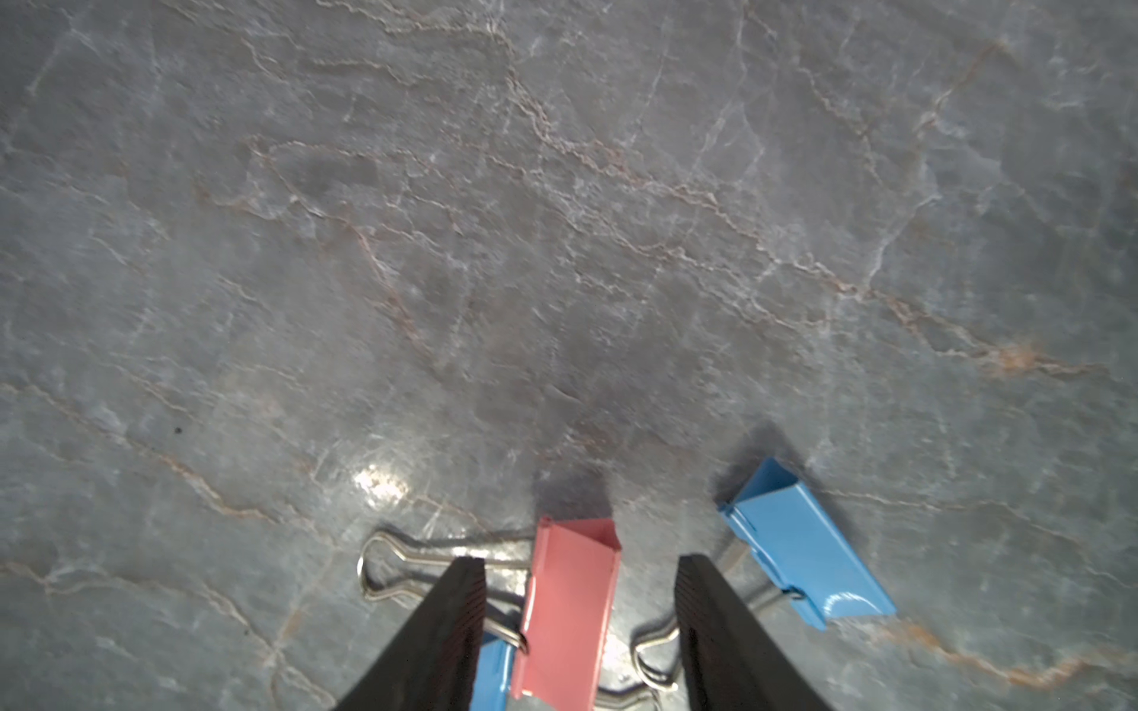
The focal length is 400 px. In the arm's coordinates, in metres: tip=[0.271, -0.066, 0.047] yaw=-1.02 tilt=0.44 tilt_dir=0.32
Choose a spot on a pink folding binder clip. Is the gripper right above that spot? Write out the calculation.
Pink folding binder clip: pixel (575, 546)
Spot straight below the gripper: (563, 525)
Offset right in the image ≈ 0.004 m
Offset up in the image ≈ -0.006 m
Image right, in the arm's axes = (cos(yaw), sin(yaw)) = (cos(-1.02), sin(-1.02)) = (0.523, -0.852)
Image up, in the arm's axes = (-sin(yaw), cos(yaw)) = (0.852, 0.523)
Move = offset right · image right + offset up · image up = 0.004 · (0.523, -0.852) + (-0.006) · (0.852, 0.523) = (-0.003, -0.007) m
New position = tip + move = (0.271, -0.066) + (-0.003, -0.007) = (0.268, -0.073) m
Distance to move = √((-0.003)² + (-0.007)²) = 0.008 m
Lined up (within 0.02 m)? 0.008 < 0.02, so yes
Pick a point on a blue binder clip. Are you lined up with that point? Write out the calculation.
Blue binder clip: pixel (808, 559)
Spot straight below the gripper: (563, 525)
Offset right in the image ≈ 0.077 m
Offset up in the image ≈ -0.013 m
Image right, in the arm's axes = (cos(yaw), sin(yaw)) = (cos(-1.02), sin(-1.02)) = (0.523, -0.852)
Image up, in the arm's axes = (-sin(yaw), cos(yaw)) = (0.852, 0.523)
Move = offset right · image right + offset up · image up = 0.077 · (0.523, -0.852) + (-0.013) · (0.852, 0.523) = (0.029, -0.072) m
New position = tip + move = (0.271, -0.066) + (0.029, -0.072) = (0.300, -0.138) m
Distance to move = √(0.029² + (-0.072)²) = 0.078 m
Lined up (within 0.02 m)? 0.078 ≥ 0.02, so no
